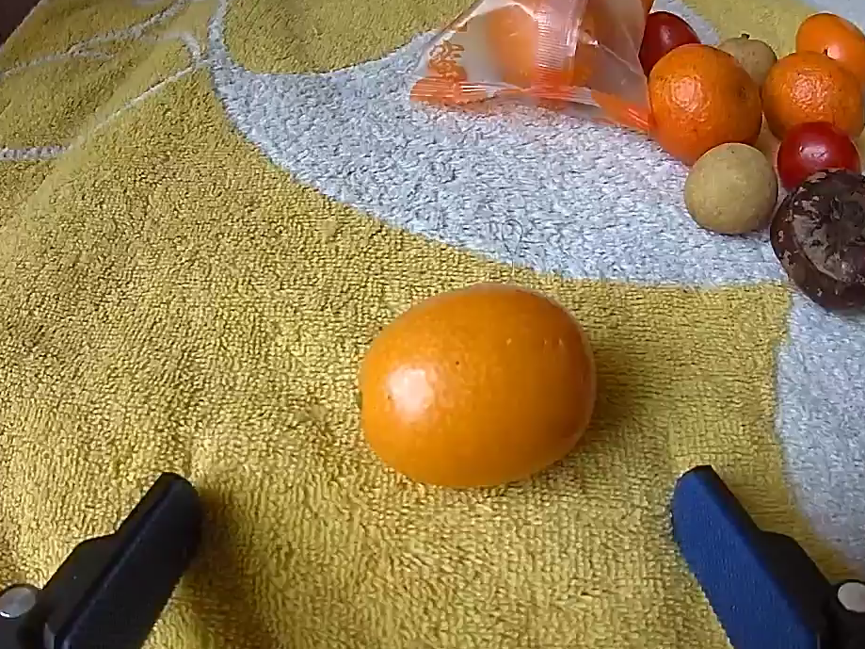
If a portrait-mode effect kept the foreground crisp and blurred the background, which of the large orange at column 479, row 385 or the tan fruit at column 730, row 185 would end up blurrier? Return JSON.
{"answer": "the tan fruit"}
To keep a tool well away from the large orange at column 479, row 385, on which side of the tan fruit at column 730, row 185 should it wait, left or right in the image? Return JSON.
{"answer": "right"}
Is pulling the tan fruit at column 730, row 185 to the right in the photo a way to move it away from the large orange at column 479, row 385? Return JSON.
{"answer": "yes"}
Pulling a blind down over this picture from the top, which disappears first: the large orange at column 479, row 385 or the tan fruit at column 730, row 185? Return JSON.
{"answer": "the tan fruit"}
